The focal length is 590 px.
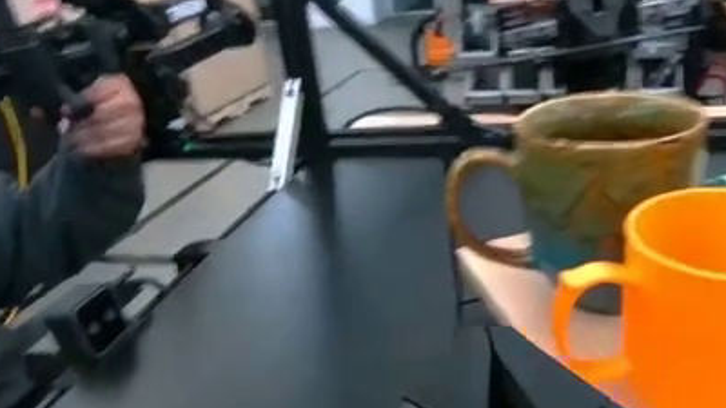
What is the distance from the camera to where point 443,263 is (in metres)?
0.501

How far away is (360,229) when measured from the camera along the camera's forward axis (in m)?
0.585

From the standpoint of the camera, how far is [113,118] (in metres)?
0.762

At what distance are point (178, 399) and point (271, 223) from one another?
26.2 cm

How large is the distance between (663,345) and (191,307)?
1.244 ft

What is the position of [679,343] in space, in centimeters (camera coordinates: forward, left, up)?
(22.1, -12.8, -5.6)

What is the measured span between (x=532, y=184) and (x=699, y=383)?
13.1 centimetres

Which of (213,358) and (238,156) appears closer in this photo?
(213,358)

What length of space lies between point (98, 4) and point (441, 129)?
453mm

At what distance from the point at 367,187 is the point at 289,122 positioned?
0.147 m

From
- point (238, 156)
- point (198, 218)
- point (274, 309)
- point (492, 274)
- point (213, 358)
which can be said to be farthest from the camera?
point (198, 218)

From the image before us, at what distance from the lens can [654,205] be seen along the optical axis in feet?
0.855

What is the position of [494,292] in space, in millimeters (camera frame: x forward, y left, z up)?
(363, -83, -56)

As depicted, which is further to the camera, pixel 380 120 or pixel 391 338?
pixel 380 120

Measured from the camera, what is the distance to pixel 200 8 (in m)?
0.980

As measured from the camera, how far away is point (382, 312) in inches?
17.62

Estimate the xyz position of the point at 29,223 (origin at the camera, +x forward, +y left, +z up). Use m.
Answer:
(0.791, 0.418, -0.027)

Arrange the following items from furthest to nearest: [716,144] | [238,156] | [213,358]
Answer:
[238,156] > [716,144] > [213,358]

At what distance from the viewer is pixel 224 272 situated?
1.794 ft

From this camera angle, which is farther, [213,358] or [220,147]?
[220,147]

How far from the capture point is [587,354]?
30.3 centimetres

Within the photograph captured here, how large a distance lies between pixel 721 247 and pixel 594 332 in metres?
0.086

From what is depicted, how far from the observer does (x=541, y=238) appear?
0.322 metres
